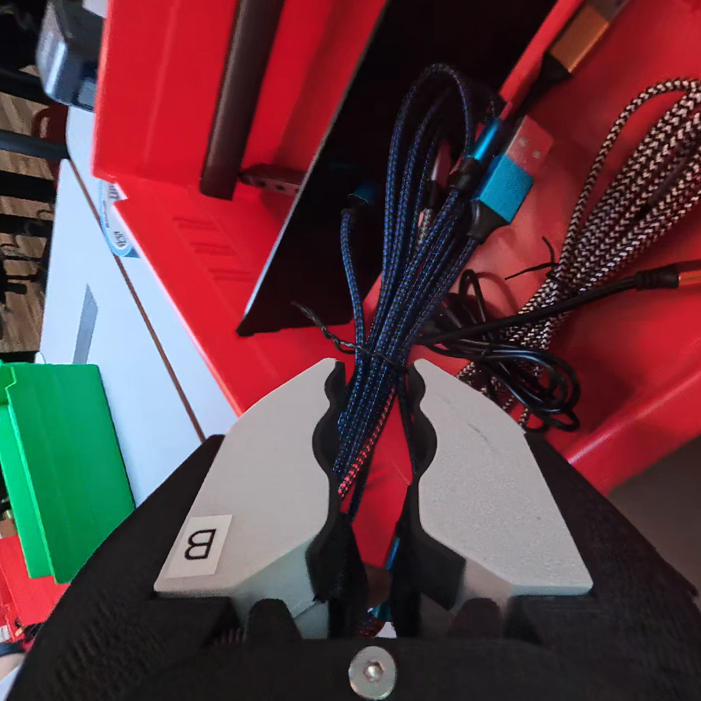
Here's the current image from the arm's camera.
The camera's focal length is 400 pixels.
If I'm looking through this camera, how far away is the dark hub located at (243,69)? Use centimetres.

24.8 cm.

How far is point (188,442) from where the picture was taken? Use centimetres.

43.3 cm.

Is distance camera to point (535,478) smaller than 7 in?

Yes.

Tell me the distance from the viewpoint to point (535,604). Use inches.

2.1 in.

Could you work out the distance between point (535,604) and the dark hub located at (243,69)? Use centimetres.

28.3 cm.

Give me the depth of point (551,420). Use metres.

0.145 m.

